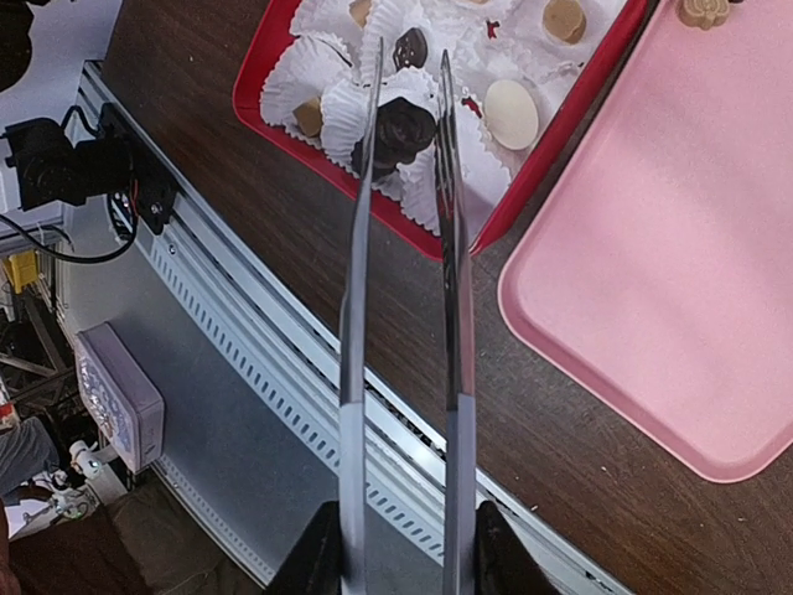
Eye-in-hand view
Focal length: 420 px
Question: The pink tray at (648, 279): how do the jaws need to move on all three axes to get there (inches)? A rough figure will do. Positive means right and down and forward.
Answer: (5, 0, 5)

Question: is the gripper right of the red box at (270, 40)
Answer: Yes.

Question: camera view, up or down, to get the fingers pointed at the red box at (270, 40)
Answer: up

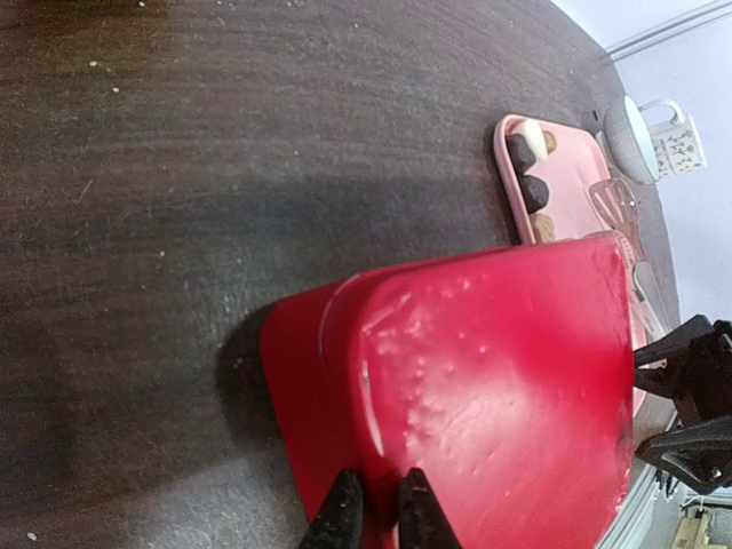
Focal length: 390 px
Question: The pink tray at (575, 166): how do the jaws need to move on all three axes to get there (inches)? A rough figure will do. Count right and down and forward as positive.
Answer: (8, -2, 12)

